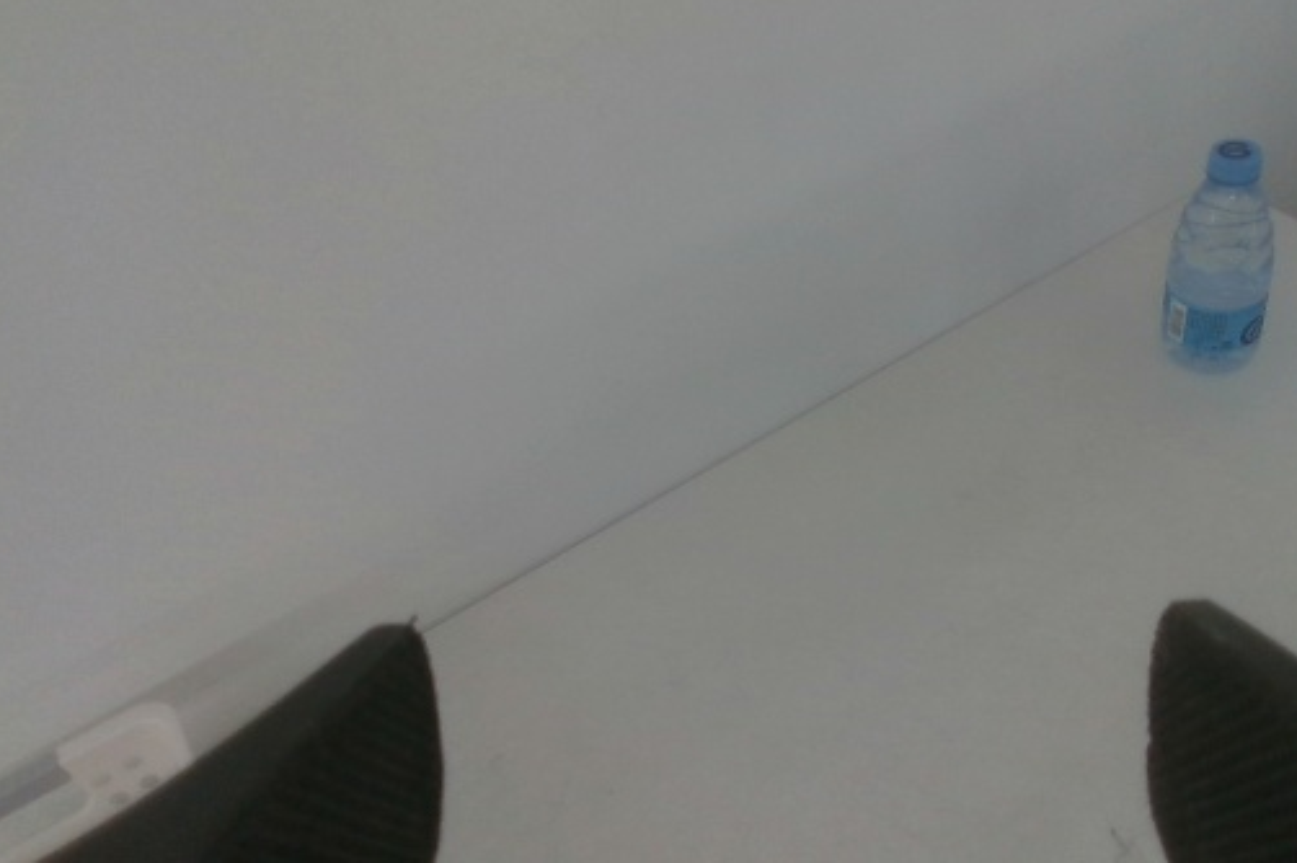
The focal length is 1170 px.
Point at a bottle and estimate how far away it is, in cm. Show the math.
Location: (1223, 257)
Endpoints: (1174, 246), (1273, 264)
Apparent size = sqrt((1273 - 1174)^2 + (264 - 246)^2) = 101 px
True size ≈ 6.2 cm
Depth = focal length * true size / apparent size = 1170 * 6.2 / 101 = 71.8 cm
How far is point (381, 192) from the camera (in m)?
0.573
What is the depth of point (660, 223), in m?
0.680
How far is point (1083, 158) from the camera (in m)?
0.862
